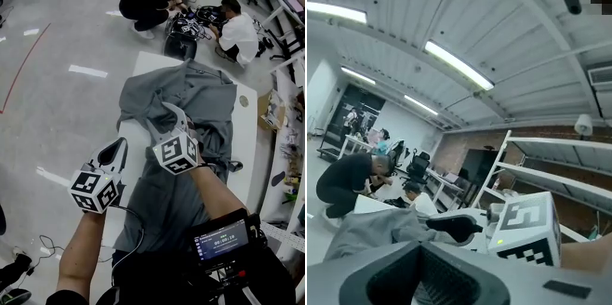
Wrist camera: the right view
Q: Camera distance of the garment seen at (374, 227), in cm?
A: 24.0 centimeters
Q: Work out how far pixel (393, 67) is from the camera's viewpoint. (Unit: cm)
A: 338.2 centimeters
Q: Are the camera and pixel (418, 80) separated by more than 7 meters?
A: No
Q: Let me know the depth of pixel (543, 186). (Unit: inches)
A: 80.5 inches
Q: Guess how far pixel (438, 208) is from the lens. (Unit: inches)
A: 138.9 inches
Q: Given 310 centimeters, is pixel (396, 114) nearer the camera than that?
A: No
